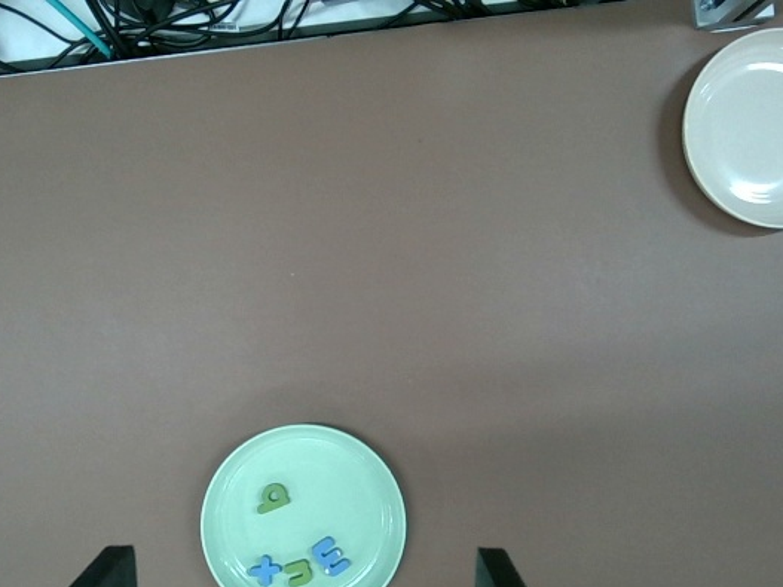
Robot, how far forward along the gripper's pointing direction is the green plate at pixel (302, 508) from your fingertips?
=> 0.409 metres
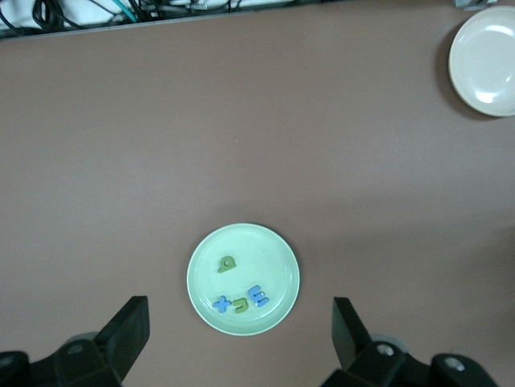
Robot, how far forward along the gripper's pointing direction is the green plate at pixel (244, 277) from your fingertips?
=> 0.402 metres
